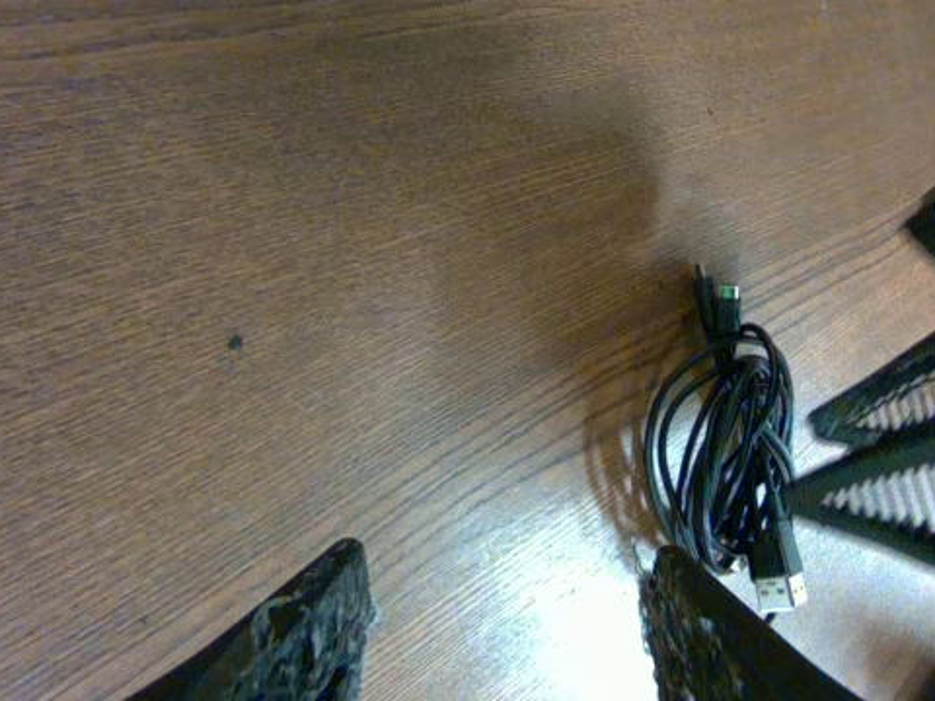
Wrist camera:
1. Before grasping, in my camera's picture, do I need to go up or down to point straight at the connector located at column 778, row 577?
Down.
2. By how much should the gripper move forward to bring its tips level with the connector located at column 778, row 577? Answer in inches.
4.9 in.
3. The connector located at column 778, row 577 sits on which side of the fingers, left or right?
Right.
